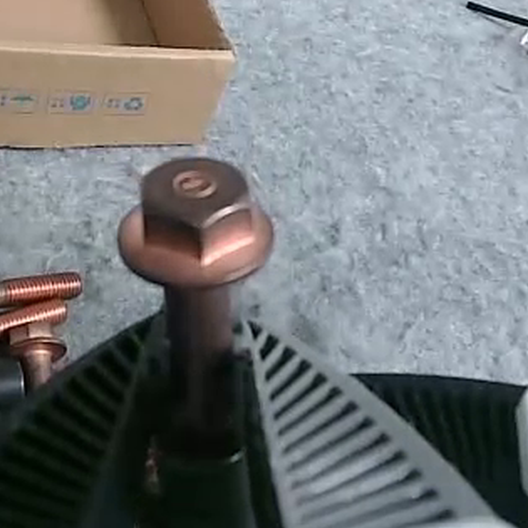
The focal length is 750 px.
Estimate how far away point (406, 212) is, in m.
0.324
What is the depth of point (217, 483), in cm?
12.0
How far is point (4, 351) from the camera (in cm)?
23.6
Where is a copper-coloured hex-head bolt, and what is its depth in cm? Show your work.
Position in the image: (41, 352)
Edges: (21, 360), (61, 339)
Size in the image = sqrt((61 - 21)^2 + (360 - 339)^2) = 45 px
Actual size: about 1.3 cm
Depth = focal length * actual size / size in the image = 750 * 1.3 / 45 = 21.7 cm
